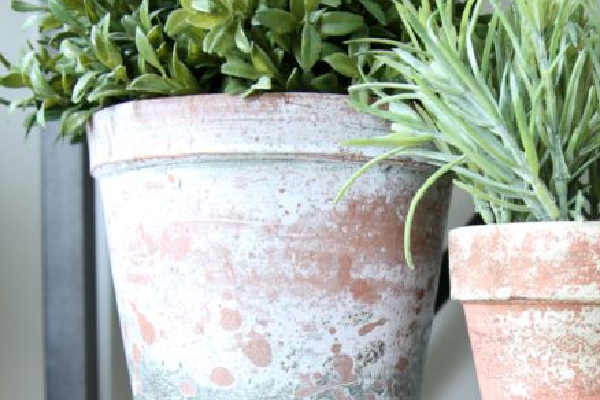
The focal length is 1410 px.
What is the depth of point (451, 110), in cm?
46.5
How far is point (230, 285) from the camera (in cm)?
49.5
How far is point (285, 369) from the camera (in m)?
0.50
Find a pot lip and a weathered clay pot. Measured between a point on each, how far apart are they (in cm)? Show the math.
Pot lip: at (233, 129), depth ≈ 48.8 cm
Weathered clay pot: at (265, 282), depth ≈ 49.4 cm
Gap across the image ≈ 5.4 cm
Depth gap = 49.4 − 48.8 = 0.6 cm
Straight-line distance = √(gap across the image² + depth gap²) = √(5.4² + 0.6²) = 5.4 cm
